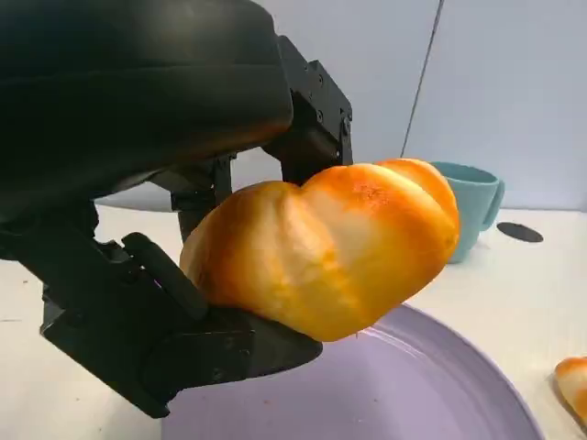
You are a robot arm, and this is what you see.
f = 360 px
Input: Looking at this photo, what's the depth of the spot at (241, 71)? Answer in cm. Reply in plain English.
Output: The distance between the lens and the spot at (241, 71) is 7.3 cm.
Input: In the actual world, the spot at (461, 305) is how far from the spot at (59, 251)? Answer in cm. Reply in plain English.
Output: distance from the spot at (461, 305) to the spot at (59, 251) is roughly 36.3 cm
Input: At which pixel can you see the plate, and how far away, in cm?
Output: (413, 386), 25.2 cm
